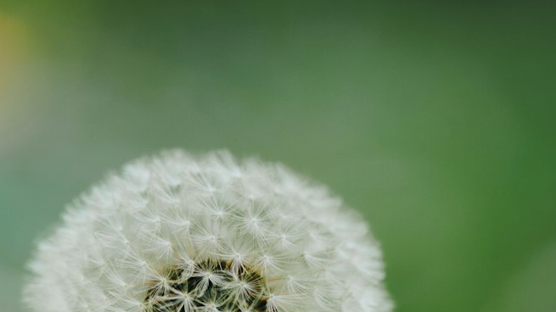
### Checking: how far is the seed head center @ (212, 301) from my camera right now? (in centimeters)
Roughly 12.3 cm.

